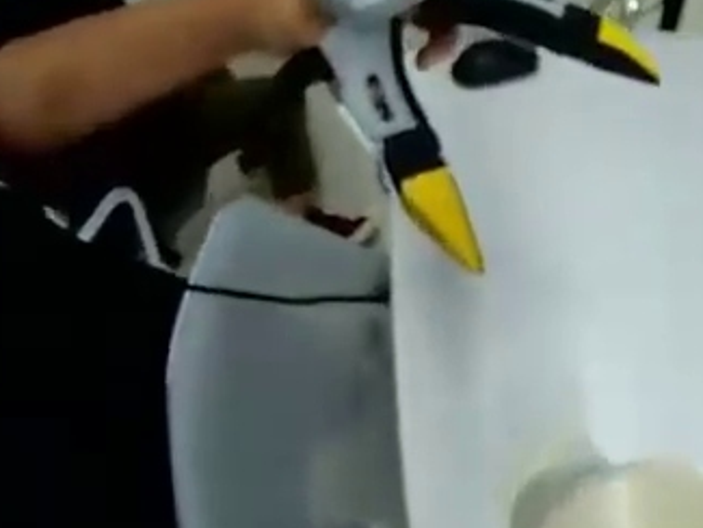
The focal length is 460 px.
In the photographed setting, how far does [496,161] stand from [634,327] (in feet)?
0.688

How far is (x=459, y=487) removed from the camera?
323 millimetres

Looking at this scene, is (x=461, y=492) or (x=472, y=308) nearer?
(x=461, y=492)

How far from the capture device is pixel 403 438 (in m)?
0.358

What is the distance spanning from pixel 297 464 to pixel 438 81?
42.8cm

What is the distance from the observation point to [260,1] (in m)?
0.222

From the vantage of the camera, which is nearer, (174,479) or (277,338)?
(174,479)

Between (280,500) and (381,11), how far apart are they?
311 millimetres

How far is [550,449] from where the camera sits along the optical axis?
1.007 ft

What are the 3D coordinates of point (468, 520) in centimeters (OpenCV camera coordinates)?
(8.2, 20.0, 31.0)

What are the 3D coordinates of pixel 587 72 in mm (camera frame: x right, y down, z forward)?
(243, -231, 443)

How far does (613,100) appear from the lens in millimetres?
415

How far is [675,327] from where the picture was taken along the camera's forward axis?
0.995 ft

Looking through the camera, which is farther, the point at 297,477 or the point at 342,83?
the point at 297,477

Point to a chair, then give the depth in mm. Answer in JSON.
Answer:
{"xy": [282, 455], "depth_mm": 317}

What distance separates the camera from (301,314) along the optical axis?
356mm

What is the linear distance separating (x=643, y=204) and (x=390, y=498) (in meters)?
0.357

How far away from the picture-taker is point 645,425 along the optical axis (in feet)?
0.931
